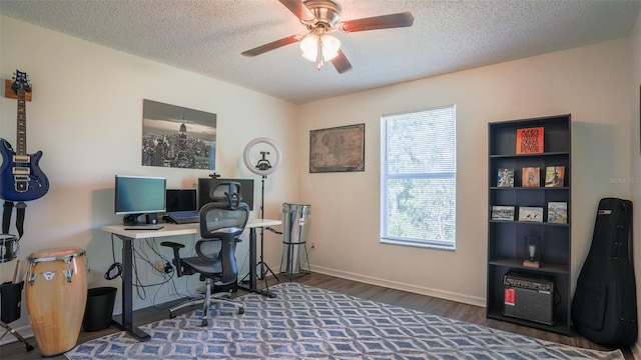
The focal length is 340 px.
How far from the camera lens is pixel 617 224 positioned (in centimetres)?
265

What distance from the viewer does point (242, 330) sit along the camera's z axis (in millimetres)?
2814

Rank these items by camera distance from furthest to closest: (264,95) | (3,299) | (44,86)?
(264,95) → (44,86) → (3,299)

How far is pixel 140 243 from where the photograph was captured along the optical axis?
334 centimetres

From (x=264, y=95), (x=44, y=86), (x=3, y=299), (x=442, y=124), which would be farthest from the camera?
(x=264, y=95)

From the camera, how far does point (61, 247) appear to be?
2738 mm

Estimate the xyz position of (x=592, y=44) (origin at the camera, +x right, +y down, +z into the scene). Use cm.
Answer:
(238, -119, 296)

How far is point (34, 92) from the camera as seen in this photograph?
2.74m

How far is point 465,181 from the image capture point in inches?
143

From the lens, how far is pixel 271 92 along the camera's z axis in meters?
4.54

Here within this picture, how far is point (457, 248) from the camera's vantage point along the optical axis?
144 inches

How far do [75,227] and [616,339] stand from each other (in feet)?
14.5

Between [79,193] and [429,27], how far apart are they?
3.26m

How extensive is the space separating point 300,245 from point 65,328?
2.90 meters

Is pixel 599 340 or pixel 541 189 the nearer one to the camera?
pixel 599 340

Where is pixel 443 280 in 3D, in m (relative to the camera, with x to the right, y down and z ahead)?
(1.35, 1.11, 3.74)

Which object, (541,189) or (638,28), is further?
(541,189)

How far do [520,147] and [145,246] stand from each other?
3719 mm

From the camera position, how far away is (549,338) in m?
2.73

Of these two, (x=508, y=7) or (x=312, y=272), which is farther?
(x=312, y=272)

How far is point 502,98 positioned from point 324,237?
2787 millimetres

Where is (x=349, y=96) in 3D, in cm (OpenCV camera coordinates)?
(39, -113, 459)

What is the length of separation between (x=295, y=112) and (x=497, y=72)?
2767mm
